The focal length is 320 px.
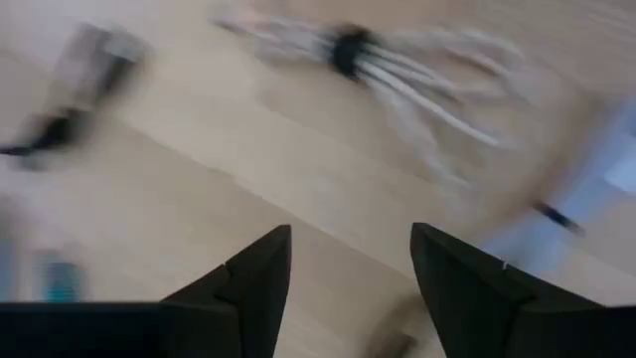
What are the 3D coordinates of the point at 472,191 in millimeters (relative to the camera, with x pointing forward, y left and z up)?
(146, -69, -5)

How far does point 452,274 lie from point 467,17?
118 mm

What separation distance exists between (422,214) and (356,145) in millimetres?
46

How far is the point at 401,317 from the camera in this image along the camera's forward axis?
6.27 inches

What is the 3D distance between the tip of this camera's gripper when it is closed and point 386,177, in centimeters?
5.7

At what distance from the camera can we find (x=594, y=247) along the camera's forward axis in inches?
5.21

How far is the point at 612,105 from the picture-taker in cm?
12.7

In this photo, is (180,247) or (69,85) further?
(69,85)

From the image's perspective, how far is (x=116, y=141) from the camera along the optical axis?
21.1 centimetres

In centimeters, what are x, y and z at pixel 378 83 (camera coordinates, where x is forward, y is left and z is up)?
(15.4, -2.8, 4.7)

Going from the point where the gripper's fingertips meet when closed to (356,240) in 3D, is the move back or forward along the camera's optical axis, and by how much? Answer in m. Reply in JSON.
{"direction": "forward", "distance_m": 0.055}

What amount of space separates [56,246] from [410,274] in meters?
0.255

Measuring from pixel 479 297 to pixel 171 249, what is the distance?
0.614 feet

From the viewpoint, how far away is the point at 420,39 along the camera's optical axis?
5.79 inches

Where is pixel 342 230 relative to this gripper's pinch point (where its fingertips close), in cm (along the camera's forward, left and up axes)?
(5.7, -0.1, -0.7)

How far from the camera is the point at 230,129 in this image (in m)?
0.183

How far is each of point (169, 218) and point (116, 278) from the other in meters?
0.066

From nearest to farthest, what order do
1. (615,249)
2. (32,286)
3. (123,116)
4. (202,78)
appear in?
(615,249)
(202,78)
(123,116)
(32,286)

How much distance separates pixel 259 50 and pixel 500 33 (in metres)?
0.116

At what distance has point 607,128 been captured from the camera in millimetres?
128

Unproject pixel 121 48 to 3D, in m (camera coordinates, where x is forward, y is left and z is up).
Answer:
(0.204, 0.126, 0.085)

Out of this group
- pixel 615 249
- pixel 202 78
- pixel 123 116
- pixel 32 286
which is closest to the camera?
pixel 615 249

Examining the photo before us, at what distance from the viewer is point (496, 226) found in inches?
5.64

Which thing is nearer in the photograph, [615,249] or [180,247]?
[615,249]

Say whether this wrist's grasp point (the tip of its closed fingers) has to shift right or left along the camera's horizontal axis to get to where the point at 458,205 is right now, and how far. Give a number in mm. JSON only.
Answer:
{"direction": "right", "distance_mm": 53}

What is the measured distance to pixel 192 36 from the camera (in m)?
0.186

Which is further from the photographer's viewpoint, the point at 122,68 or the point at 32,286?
the point at 32,286
